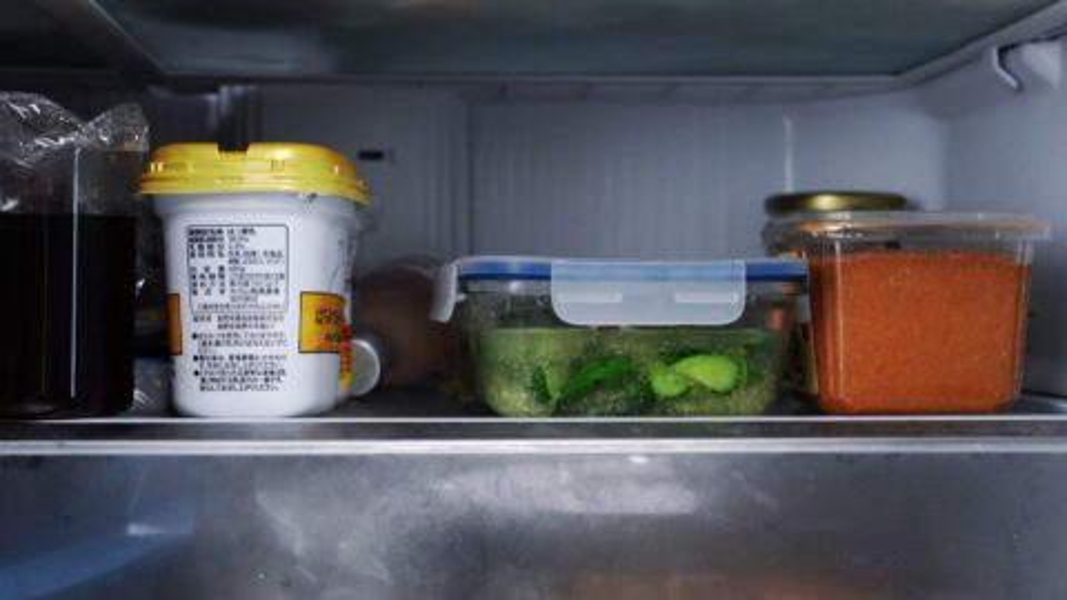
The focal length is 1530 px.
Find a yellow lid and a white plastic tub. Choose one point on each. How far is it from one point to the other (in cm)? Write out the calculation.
Yellow lid: at (252, 170), depth ≈ 65.1 cm
White plastic tub: at (258, 278), depth ≈ 65.6 cm
Offset across the image ≈ 4.6 cm
Depth offset = 65.6 − 65.1 = 0.5 cm
Distance = √(offset across the image² + depth offset²) = √(4.6² + 0.5²) = 4.6 cm
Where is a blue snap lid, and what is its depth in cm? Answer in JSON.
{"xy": [621, 270], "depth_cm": 68.4}
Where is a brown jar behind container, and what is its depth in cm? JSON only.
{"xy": [788, 250], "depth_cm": 75.8}
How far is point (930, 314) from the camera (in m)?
0.686
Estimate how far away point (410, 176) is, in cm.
88.8
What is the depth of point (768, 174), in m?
0.914
